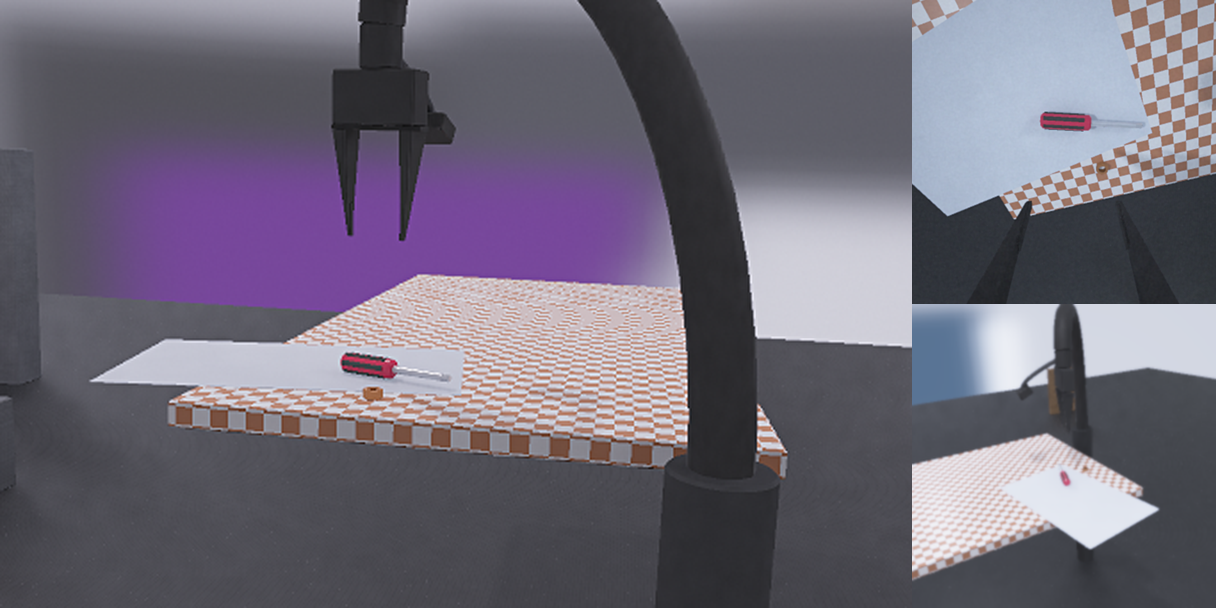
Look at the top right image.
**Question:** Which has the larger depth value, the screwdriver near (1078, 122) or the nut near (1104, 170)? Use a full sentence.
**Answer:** Between the screwdriver near (1078, 122) and the nut near (1104, 170), the greater distance from the camera belongs to the nut.

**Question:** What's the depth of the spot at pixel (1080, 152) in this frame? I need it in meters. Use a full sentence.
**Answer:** The camera sees the spot at pixel (1080, 152) at a depth of 0.325 m.

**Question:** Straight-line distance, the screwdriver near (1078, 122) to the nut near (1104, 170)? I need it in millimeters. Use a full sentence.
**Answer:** The distance separating the screwdriver near (1078, 122) and the nut near (1104, 170) is roughly 106 mm.

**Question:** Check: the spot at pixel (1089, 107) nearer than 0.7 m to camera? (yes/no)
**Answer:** yes

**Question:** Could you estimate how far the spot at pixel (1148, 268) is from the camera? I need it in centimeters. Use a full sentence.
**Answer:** In this image, the depth of the spot at pixel (1148, 268) is roughly 9.8 cm.

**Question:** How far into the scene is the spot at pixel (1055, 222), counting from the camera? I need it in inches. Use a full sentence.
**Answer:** In this image, the depth of the spot at pixel (1055, 222) is roughly 54.3 in.

